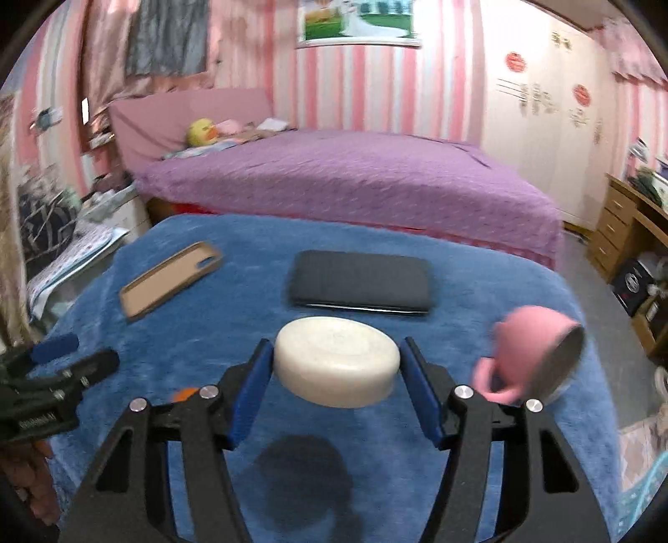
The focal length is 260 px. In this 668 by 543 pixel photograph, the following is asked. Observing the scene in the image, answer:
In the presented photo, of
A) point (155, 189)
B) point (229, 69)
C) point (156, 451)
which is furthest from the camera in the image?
point (229, 69)

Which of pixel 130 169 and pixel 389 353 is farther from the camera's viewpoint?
pixel 130 169

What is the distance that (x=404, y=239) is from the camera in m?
0.344

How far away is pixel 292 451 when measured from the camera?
14.6cm

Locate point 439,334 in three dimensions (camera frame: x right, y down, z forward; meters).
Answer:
(0.100, 0.058, 0.228)

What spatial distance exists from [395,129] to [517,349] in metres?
2.738

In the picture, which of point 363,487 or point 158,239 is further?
point 158,239

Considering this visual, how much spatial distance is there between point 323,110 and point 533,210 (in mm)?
2466

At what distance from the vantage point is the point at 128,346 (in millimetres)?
202

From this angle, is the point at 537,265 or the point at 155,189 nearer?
the point at 537,265

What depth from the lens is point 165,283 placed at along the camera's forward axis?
28.1cm

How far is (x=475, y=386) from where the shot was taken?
6.96 inches

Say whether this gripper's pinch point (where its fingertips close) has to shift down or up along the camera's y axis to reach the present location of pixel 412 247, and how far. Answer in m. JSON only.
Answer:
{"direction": "up", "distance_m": 0.072}

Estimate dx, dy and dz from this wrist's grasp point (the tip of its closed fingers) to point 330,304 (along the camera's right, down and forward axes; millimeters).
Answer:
(-6, -7, 126)

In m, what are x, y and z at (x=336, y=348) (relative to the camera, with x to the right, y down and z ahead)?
(0.001, 0.032, 0.108)

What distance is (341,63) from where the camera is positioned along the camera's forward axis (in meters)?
2.034

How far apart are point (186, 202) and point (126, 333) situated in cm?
106.8

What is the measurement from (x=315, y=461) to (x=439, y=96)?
9.446 ft

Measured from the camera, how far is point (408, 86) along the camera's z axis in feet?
6.661

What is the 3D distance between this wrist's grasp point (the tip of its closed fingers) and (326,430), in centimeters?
8.2

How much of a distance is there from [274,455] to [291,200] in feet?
2.937

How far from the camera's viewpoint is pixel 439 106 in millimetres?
2057

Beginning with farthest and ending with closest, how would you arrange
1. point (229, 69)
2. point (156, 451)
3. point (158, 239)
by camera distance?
point (229, 69) → point (158, 239) → point (156, 451)

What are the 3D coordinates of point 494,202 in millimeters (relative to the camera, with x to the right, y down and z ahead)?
(537, -244, 726)

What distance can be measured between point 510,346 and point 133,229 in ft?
5.289

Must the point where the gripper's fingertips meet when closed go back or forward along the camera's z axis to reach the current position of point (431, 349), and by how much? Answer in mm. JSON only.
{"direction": "forward", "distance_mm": 86}

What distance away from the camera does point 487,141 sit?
1.644 metres
